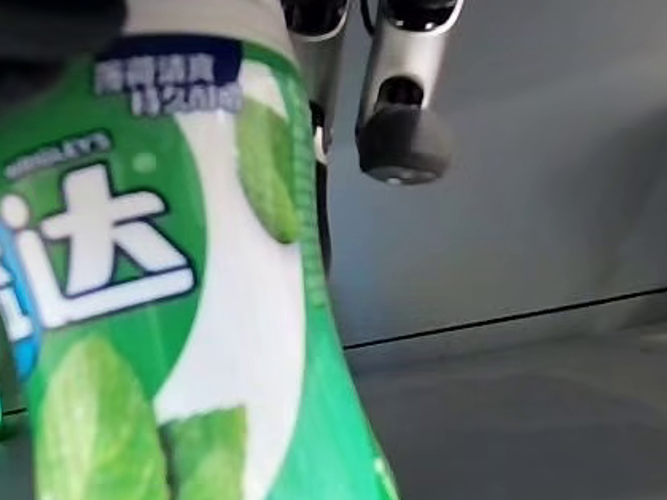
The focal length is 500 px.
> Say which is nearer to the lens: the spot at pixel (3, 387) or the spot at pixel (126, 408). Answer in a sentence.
It's the spot at pixel (126, 408).
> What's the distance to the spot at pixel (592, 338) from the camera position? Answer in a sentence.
Its depth is about 26.1 cm.
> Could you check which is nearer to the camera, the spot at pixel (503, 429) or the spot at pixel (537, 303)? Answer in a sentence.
That would be the spot at pixel (503, 429).
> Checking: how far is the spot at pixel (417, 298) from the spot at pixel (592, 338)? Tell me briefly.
About 8.0 cm apart.
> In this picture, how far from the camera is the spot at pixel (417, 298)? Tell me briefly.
Around 28.3 cm.
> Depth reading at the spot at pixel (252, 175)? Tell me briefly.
Close to 6.4 cm.
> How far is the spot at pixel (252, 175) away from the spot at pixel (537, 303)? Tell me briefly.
~24.7 cm
